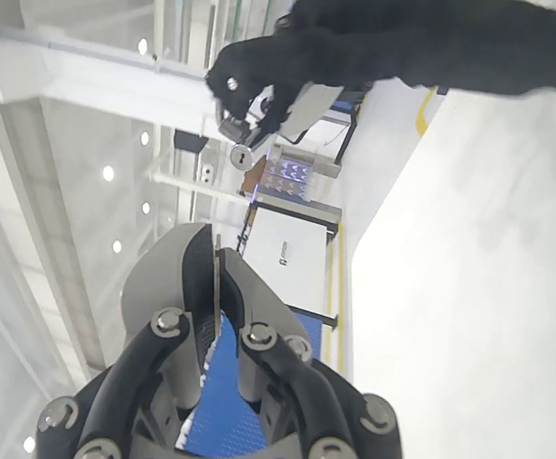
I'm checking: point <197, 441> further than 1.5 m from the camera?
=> Yes
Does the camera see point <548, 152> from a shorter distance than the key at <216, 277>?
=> No
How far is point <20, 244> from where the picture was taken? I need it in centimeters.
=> 398.2 cm
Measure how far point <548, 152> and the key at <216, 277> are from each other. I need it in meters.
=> 0.344 m
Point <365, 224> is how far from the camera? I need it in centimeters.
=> 318.5 cm
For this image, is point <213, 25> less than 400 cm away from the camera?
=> No
